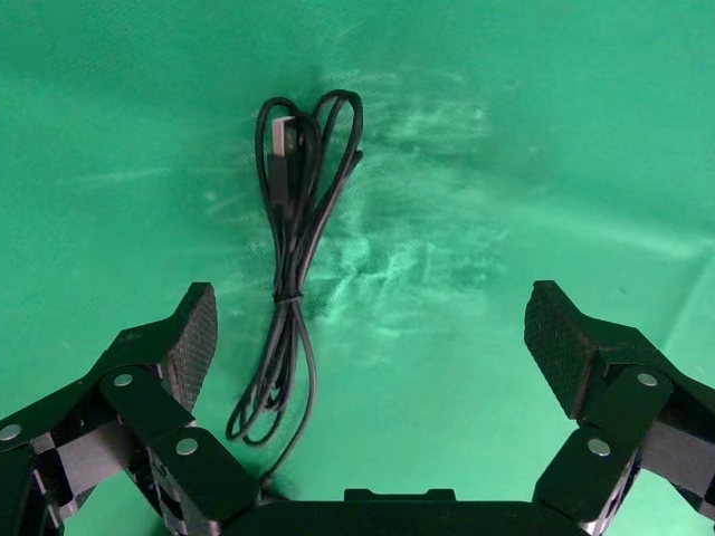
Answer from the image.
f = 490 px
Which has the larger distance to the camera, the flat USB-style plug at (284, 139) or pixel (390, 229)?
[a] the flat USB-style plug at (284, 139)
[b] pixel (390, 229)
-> b
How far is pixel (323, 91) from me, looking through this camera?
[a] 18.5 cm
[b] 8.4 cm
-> a
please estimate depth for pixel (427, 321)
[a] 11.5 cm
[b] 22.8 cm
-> b
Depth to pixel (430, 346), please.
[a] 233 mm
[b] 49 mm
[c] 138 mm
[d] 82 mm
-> a
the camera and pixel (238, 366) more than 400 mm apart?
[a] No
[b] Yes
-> a
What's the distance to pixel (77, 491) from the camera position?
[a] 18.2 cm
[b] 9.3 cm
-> b
